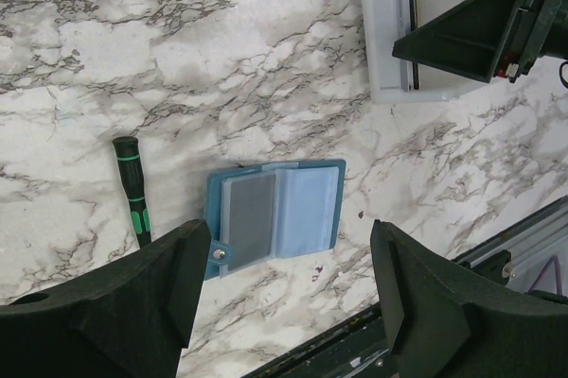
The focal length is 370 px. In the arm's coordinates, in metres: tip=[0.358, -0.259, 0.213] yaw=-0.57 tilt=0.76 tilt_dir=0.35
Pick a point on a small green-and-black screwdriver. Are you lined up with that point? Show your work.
Small green-and-black screwdriver: pixel (127, 145)
Spot straight below the gripper: (181, 147)
Error right in the picture ≈ -0.043 m
Error up in the picture ≈ 0.009 m
Picture right, in the arm's axes = (cos(yaw), sin(yaw)) = (cos(-0.57), sin(-0.57)) = (0.842, -0.540)
Picture up, in the arm's axes = (-sin(yaw), cos(yaw)) = (0.540, 0.842)
Move = error right × picture right + error up × picture up = -0.043 × (0.842, -0.540) + 0.009 × (0.540, 0.842) = (-0.031, 0.031) m
New position = tip + move = (0.358, -0.259) + (-0.031, 0.031) = (0.327, -0.228) m
Length of the move = √((-0.031)² + 0.031²) = 0.044 m
Lined up (within 0.02 m)? 0.044 ≥ 0.02, so no
